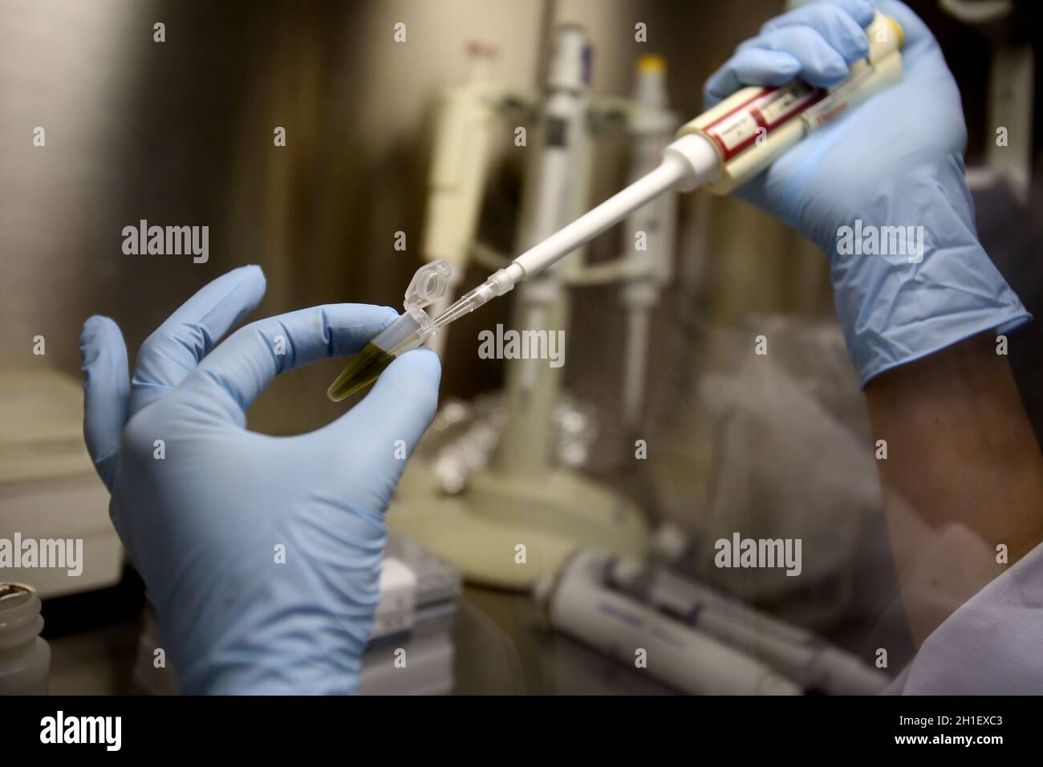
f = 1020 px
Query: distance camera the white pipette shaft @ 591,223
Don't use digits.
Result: Thirty-four centimetres
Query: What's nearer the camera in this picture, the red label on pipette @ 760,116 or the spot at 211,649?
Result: The spot at 211,649
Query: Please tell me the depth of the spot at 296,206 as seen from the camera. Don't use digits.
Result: Forty-four centimetres
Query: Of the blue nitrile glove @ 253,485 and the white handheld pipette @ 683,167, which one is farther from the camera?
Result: The white handheld pipette
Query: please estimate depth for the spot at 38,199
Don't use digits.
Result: Thirty-eight centimetres
